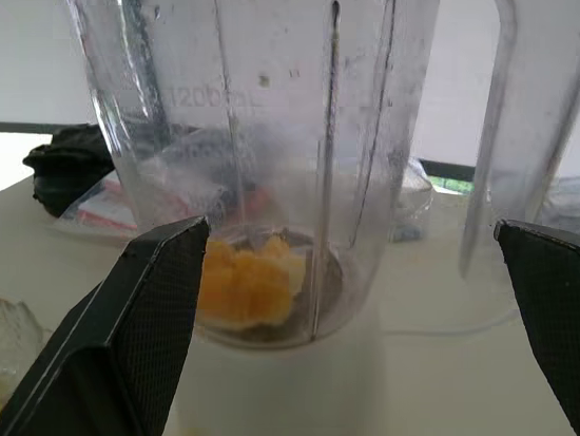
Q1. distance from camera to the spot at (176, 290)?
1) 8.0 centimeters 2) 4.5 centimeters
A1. 1

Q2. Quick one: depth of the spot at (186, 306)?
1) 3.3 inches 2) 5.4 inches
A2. 1

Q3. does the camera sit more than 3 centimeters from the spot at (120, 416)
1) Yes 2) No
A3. 1

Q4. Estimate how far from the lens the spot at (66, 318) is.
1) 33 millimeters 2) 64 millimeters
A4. 2

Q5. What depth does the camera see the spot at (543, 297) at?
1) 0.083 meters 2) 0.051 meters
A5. 1

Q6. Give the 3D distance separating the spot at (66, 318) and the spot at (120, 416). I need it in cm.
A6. 1.7 centimeters

